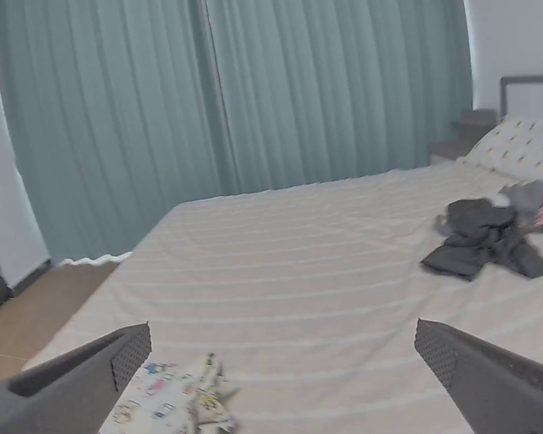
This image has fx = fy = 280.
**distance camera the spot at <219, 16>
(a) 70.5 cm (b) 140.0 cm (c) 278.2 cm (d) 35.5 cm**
(b) 140.0 cm

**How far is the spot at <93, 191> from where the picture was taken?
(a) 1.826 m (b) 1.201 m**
(a) 1.826 m

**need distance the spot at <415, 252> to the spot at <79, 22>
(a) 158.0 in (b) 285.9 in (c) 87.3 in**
(c) 87.3 in

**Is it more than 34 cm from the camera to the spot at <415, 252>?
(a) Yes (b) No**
(a) Yes

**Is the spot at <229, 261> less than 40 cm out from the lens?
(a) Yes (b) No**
(b) No

